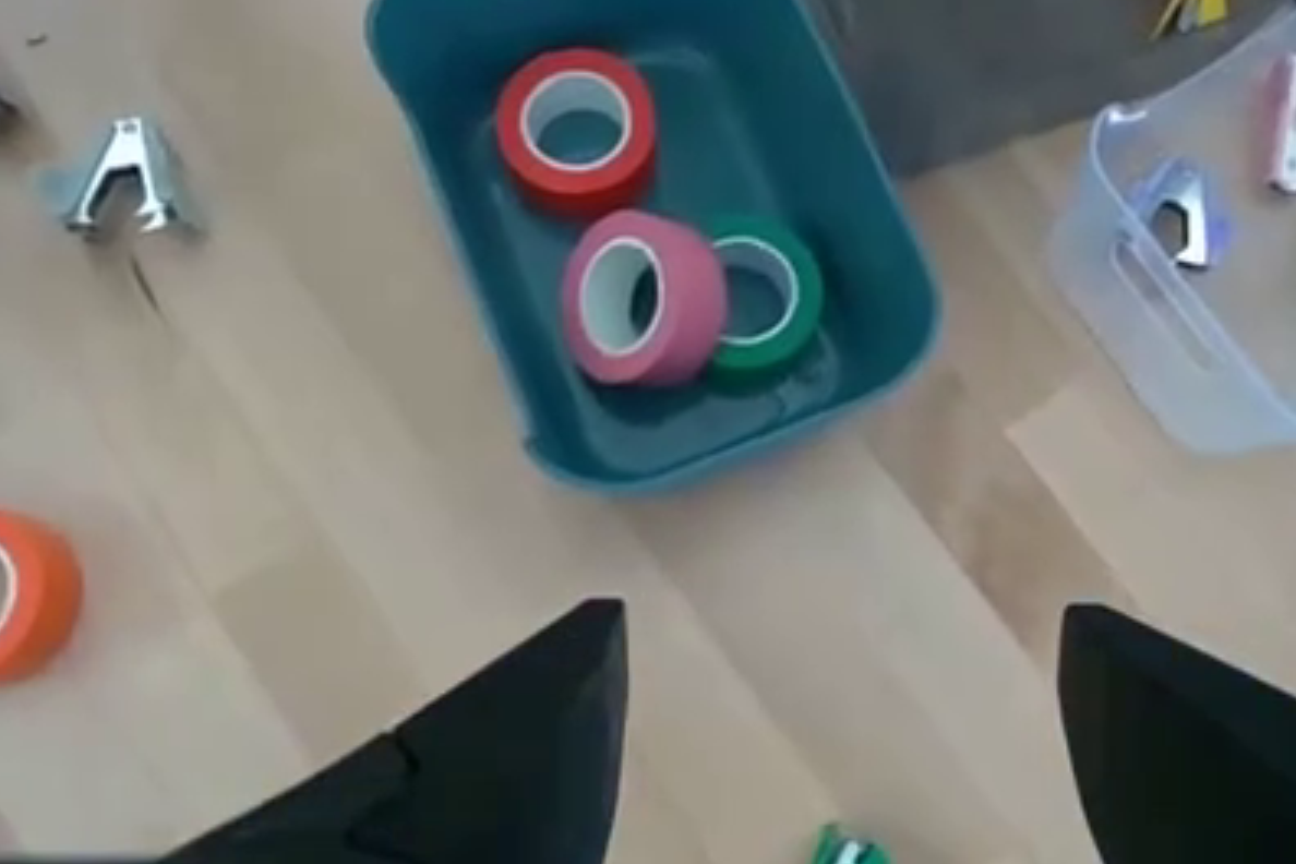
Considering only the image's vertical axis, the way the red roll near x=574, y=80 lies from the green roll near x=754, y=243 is up.
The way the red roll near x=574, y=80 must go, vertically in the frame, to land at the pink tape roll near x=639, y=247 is down.
